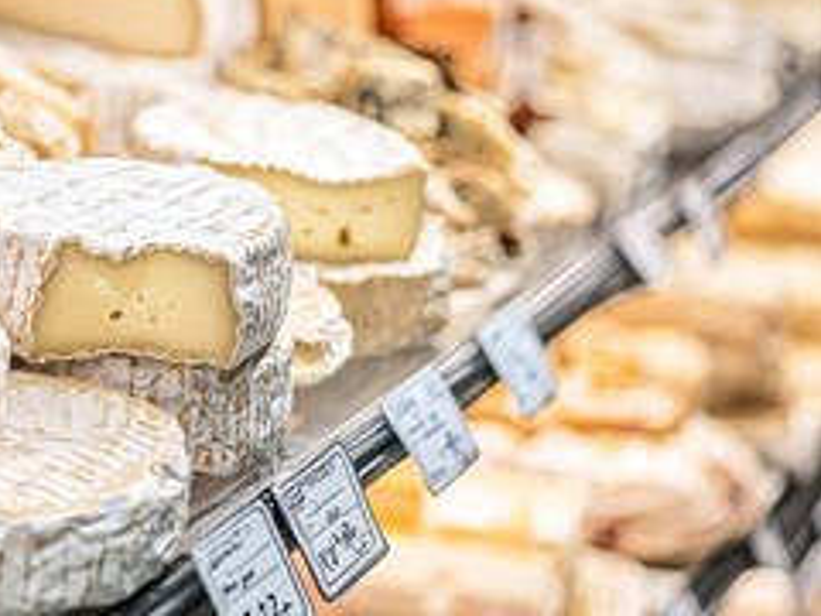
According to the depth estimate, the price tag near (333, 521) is 1.21 m from the camera.
